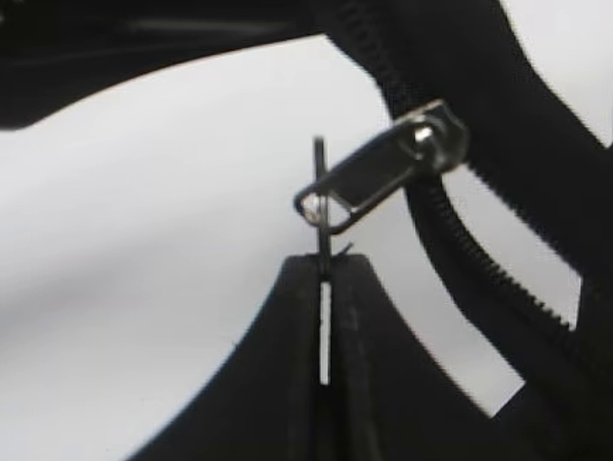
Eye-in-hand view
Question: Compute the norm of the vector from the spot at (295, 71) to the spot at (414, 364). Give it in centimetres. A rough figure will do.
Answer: Around 34 cm.

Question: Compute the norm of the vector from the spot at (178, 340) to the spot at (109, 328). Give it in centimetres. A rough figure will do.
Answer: Around 4 cm.

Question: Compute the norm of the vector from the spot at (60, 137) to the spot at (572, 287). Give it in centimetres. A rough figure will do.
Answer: Around 31 cm.

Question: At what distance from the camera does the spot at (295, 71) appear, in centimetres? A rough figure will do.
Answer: Around 40 cm.

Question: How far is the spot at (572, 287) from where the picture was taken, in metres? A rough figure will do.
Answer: Around 0.31 m.

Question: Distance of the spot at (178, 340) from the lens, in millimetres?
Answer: Around 340 mm.

